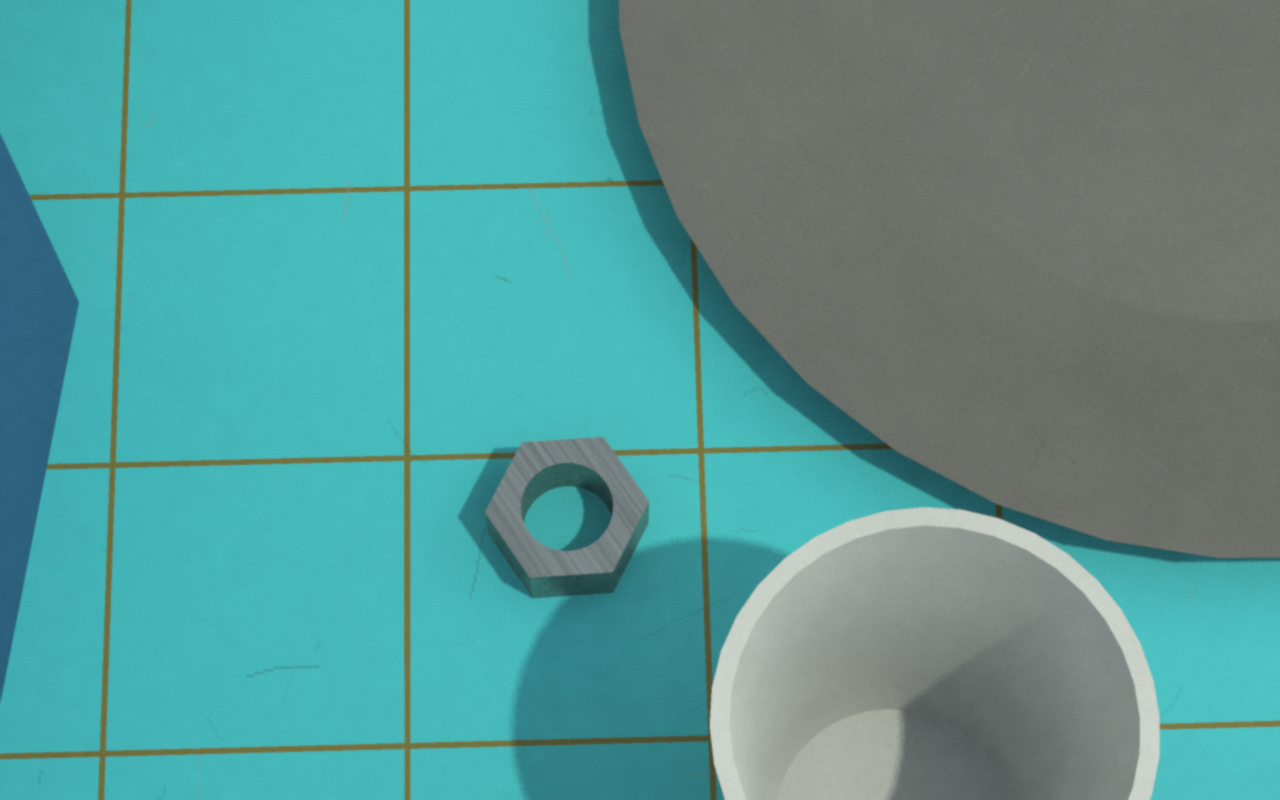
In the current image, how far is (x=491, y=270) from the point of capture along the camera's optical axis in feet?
1.867

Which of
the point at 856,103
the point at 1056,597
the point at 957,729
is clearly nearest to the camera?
the point at 1056,597

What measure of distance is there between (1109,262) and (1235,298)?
0.080ft

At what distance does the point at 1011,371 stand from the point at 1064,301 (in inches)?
0.80

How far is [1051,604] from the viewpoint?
1.558 feet

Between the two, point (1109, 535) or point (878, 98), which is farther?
point (878, 98)

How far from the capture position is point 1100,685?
47.3 cm

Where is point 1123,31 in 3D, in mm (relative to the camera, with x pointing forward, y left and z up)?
(582, -94, 72)

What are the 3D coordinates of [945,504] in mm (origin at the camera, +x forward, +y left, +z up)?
(553, -56, -19)

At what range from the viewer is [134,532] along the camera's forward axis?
1.808 feet

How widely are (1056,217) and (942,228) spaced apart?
0.073 ft

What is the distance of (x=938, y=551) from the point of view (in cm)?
47.6

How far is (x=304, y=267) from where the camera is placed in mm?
569

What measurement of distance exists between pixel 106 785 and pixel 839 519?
0.141 m

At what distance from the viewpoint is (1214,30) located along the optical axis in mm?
582

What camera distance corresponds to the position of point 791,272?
1.820 ft

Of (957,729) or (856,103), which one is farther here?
(856,103)

